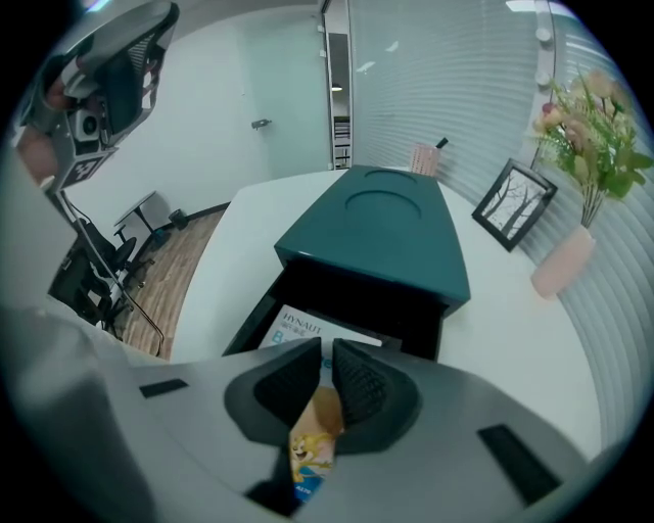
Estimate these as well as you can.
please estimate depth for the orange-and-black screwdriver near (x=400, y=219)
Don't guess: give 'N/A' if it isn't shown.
N/A
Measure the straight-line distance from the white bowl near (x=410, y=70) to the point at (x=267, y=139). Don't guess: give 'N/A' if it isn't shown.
N/A
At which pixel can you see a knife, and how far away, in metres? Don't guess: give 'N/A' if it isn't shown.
N/A
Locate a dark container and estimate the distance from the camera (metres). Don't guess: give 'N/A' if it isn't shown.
(x=381, y=230), 0.130 meters
